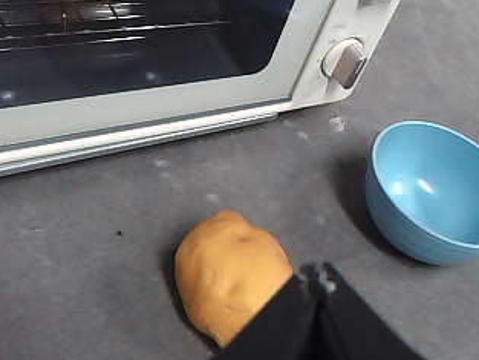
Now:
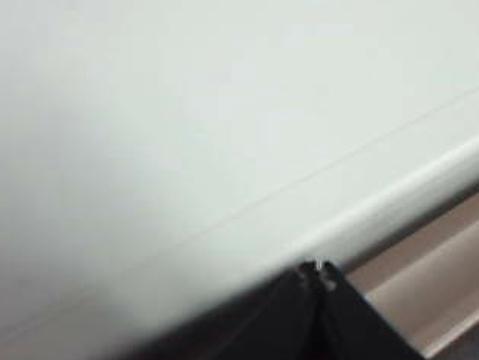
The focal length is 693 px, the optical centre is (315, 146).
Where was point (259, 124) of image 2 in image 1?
out of view
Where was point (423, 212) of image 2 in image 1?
out of view
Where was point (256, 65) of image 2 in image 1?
out of view
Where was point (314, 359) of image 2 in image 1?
on the gripper
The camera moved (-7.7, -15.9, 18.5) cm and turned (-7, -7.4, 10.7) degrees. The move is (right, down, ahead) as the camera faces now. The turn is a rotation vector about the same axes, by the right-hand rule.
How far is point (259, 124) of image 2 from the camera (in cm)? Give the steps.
In image 1: out of view, so can't triangulate
Depth by eye ≈ 15.4 cm
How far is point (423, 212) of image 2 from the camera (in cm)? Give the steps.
In image 1: out of view, so can't triangulate
Depth by eye ≈ 16.4 cm
